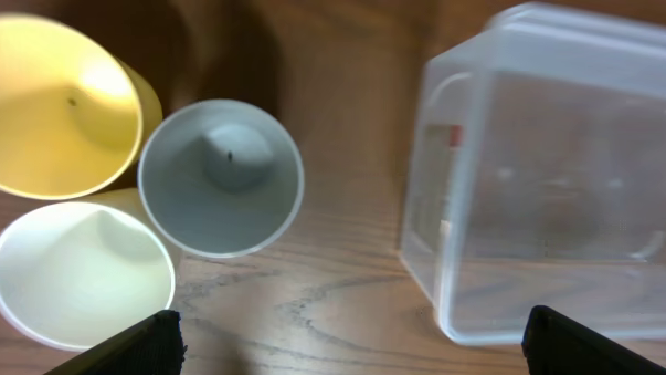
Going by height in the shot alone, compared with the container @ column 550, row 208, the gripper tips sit lower.
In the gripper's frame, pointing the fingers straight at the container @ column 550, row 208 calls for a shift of 19 centimetres right and 8 centimetres down.
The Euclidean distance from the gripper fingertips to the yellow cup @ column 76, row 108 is 23 centimetres.
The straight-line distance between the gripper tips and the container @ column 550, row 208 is 30 centimetres.
